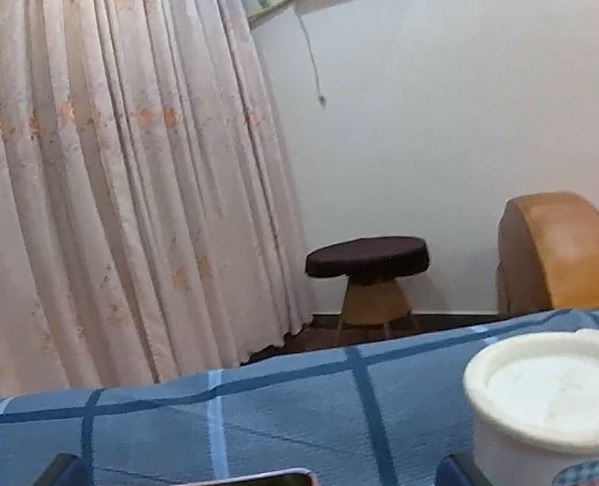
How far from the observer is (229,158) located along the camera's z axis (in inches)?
82.24

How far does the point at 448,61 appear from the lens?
2073mm

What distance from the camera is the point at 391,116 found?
2298 mm

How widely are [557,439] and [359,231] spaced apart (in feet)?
7.963

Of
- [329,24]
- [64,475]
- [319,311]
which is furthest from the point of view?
[319,311]

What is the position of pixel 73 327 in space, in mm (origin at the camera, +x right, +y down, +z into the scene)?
(-738, 249, 1196)

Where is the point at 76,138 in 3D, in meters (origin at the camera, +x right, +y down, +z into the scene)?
(-0.723, -0.387, 1.229)

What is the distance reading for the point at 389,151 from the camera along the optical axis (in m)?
2.350

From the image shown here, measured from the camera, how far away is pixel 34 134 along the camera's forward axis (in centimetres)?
115.4

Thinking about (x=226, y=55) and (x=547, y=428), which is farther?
(x=226, y=55)

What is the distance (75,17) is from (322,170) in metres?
1.642

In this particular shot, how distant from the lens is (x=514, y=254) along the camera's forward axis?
134.7 cm

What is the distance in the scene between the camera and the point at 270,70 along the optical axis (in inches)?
98.35

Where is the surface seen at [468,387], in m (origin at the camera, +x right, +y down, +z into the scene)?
(0.073, 0.057, 0.158)

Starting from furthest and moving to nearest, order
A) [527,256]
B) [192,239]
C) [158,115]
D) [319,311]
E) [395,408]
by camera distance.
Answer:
[319,311]
[192,239]
[158,115]
[527,256]
[395,408]

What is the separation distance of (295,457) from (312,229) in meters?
2.394

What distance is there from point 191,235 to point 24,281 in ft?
2.667

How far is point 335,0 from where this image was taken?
2236mm

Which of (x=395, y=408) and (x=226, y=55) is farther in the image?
(x=226, y=55)

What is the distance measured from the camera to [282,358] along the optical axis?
0.984 ft

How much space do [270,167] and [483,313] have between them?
4.914 ft

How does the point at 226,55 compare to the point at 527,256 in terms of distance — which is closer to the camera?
the point at 527,256

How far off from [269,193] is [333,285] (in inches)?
27.37
